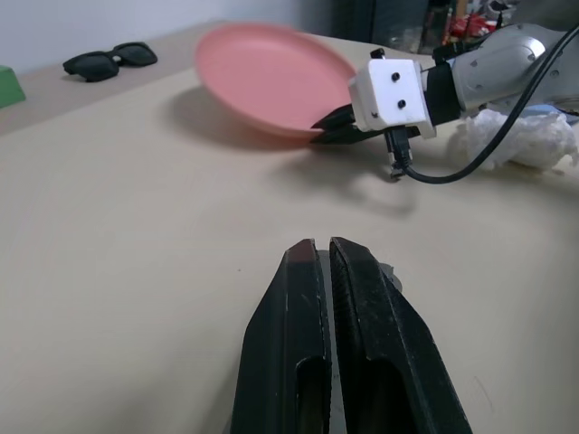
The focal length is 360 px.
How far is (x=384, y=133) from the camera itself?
0.879 feet

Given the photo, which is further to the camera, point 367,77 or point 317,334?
point 367,77

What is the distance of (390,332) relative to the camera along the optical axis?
0.062 meters

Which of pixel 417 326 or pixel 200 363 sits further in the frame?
pixel 200 363

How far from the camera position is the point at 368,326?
0.063 m

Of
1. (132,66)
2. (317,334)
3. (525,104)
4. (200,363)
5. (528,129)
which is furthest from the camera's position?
(132,66)

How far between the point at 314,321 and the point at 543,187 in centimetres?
31.9

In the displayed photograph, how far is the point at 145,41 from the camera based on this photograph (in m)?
0.667

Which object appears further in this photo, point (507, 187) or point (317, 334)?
point (507, 187)

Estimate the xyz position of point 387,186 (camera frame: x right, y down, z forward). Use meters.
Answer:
(0.082, -0.027, 0.298)

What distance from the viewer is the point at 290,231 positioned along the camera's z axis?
255 mm

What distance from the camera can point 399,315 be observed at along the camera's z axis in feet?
0.221

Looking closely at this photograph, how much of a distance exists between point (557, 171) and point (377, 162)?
0.162 m

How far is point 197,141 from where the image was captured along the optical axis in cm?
35.5

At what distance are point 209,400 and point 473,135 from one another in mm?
314

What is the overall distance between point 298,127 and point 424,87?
12.2 centimetres

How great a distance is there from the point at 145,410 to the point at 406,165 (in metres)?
0.224

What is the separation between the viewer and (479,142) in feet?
1.066

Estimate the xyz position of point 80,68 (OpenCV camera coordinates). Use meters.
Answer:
(-0.291, -0.211, 0.489)

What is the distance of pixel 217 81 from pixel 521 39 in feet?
0.837

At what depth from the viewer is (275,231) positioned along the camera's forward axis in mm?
255

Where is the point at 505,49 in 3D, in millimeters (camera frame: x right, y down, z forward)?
(153, -121, 249)

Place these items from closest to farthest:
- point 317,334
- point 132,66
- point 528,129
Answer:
point 317,334 → point 528,129 → point 132,66
